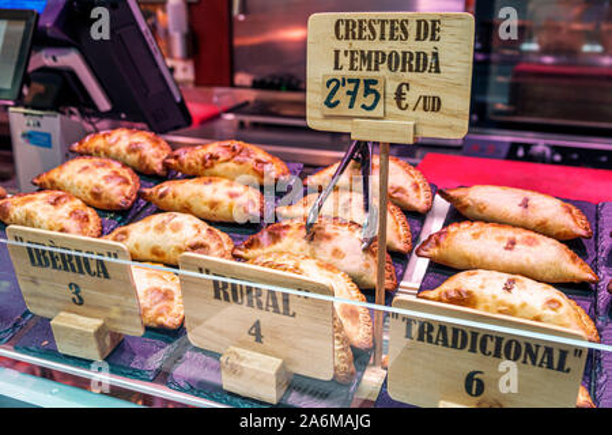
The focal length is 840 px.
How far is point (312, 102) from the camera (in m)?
0.688
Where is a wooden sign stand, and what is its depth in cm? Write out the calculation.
Location: (388, 89)
Edges: (374, 363), (393, 12)
Apparent size = √((393 - 374)² + (363 - 12)²) = 352 px
True size ≈ 27.6 cm
Distance from the camera = focal length · true size / apparent size = 840 · 27.6 / 352 = 65.9 cm
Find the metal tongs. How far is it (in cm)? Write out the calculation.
Location: (369, 205)
Edges: (358, 140), (362, 248)
Apparent size = √((362 - 358)² + (248 - 140)²) = 108 px
True size ≈ 10.8 cm
Distance from the camera = focal length · true size / apparent size = 840 · 10.8 / 108 = 84.0 cm
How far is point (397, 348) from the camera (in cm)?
64.8
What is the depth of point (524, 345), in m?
0.608
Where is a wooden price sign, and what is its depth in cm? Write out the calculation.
Location: (479, 360)
Edges: (389, 350), (582, 373)
Apparent size = √((582 - 389)² + (373 - 350)²) = 194 px
True size ≈ 14.5 cm
Distance from the camera = focal length · true size / apparent size = 840 · 14.5 / 194 = 62.8 cm
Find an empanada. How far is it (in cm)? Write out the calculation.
Location: (505, 252)
Edges: (426, 239), (596, 275)
Apparent size = √((596 - 426)² + (275 - 239)²) = 174 px
True size ≈ 17.7 cm
Distance from the camera = focal length · true size / apparent size = 840 · 17.7 / 174 = 85.4 cm
